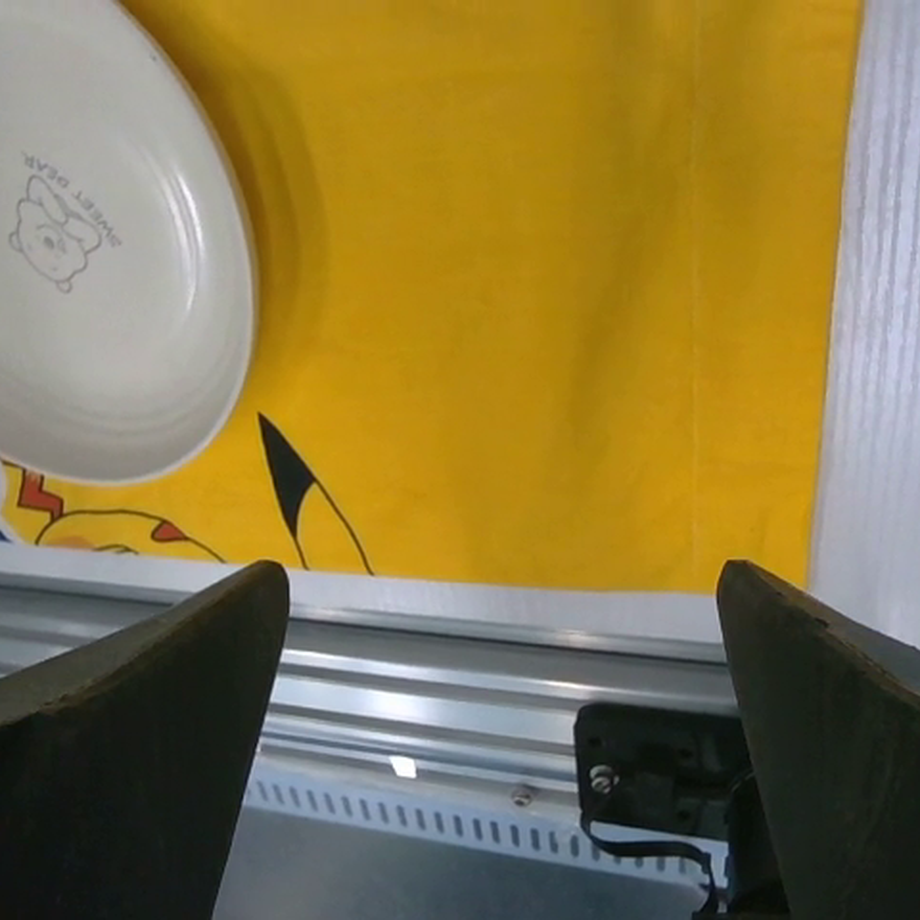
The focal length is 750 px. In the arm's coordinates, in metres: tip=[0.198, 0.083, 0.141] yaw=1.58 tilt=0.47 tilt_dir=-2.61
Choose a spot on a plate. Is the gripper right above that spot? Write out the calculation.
Plate: at (83, 276)
Where the gripper would land: (598, 363)
Gap right in the image ≈ -0.205 m
Gap up in the image ≈ 0.019 m
Image right, in the arm's axes = (cos(yaw), sin(yaw)) = (cos(1.58), sin(1.58)) = (-0.009, 1.000)
Image up, in the arm's axes = (-sin(yaw), cos(yaw)) = (-1.000, -0.009)
Move = gap right × image right + gap up × image up = -0.205 × (-0.009, 1.000) + 0.019 × (-1.000, -0.009) = (-0.017, -0.205) m
New position = tip + move = (0.198, 0.083) + (-0.017, -0.205) = (0.181, -0.122) m
Length of the move = √((-0.017)² + (-0.205)²) = 0.206 m
Lined up (within 0.02 m)? 0.206 ≥ 0.02, so no
